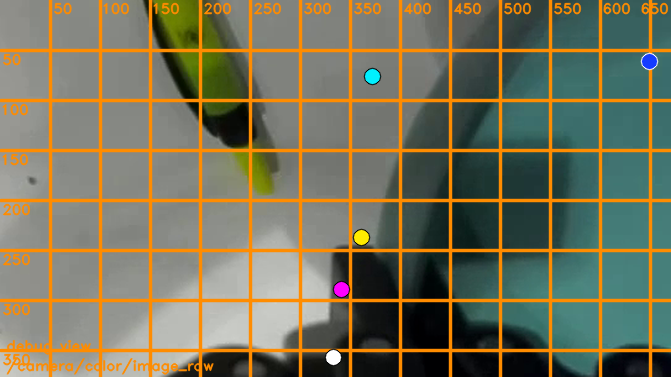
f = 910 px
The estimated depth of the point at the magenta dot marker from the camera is 15.4 cm.
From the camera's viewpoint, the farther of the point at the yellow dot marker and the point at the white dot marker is the point at the yellow dot marker.
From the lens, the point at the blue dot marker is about 19.6 cm away.
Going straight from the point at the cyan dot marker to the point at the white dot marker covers 19.2 cm.
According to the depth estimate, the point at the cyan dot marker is 30.9 cm from the camera.
